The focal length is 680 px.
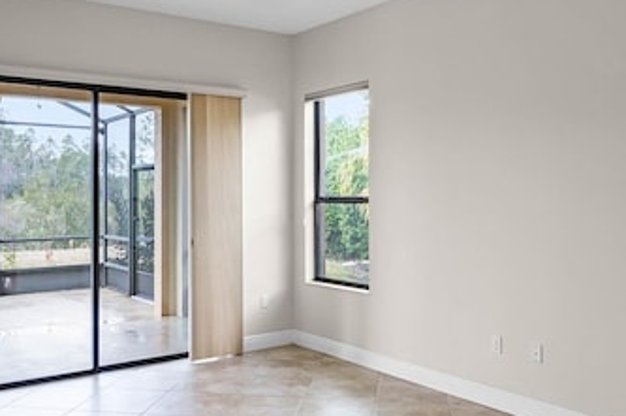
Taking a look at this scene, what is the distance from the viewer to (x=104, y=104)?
17.2ft

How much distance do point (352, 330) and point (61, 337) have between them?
227 centimetres

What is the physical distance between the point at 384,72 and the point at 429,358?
2.15 meters

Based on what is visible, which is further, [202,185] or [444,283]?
[202,185]

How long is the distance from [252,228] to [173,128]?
110cm

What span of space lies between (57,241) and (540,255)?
3.43 metres

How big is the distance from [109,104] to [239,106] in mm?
1114

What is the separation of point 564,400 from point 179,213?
10.7 feet

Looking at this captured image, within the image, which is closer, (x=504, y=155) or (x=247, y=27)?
(x=504, y=155)

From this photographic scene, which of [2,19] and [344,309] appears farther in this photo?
[344,309]

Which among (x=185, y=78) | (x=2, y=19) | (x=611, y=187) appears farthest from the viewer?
(x=185, y=78)

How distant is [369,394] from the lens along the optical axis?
15.4 feet

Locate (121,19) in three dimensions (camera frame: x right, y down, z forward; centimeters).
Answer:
(-149, -147, 520)

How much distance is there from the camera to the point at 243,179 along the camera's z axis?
591 centimetres

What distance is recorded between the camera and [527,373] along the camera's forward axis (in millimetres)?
4218

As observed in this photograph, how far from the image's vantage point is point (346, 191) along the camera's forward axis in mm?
5792

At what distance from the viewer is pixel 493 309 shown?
174 inches

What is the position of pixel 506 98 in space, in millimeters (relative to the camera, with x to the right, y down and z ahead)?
(1234, -698, 4289)

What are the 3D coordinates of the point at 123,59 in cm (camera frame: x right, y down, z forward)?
(-148, -116, 523)

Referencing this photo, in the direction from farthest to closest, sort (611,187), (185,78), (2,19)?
(185,78), (2,19), (611,187)

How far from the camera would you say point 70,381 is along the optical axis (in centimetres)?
504

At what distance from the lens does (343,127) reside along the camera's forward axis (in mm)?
5822

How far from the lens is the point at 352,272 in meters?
5.71
